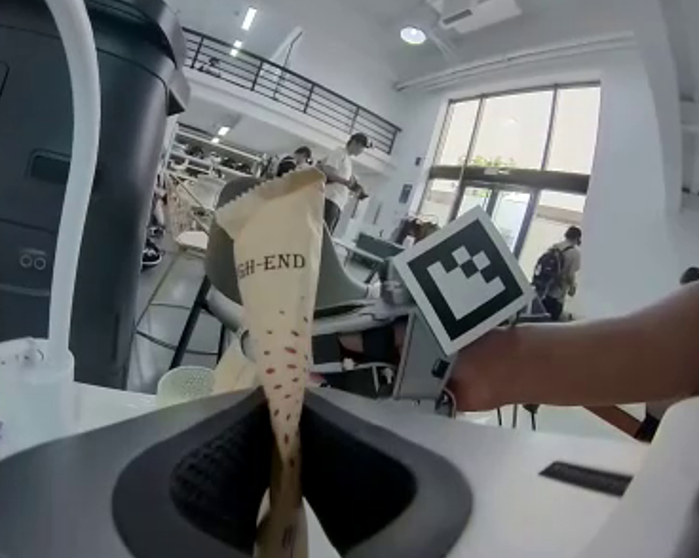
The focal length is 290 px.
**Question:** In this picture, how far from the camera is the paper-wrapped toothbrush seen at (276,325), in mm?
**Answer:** Roughly 95 mm.

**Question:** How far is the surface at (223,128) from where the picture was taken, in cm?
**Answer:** The camera is 470.9 cm from the surface at (223,128).

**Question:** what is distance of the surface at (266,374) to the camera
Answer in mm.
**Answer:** I'd estimate 92 mm.

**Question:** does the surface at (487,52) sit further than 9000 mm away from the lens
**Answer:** no

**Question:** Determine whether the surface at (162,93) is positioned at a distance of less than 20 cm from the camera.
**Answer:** no

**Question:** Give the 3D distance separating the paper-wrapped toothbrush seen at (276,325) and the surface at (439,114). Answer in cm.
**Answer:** 672.7 cm or so.

